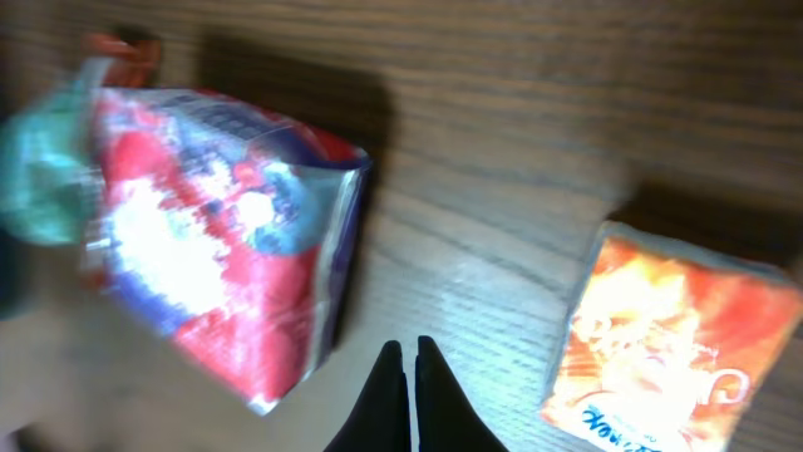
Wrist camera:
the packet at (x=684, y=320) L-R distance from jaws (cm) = right 8.2
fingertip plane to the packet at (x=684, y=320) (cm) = 2.2
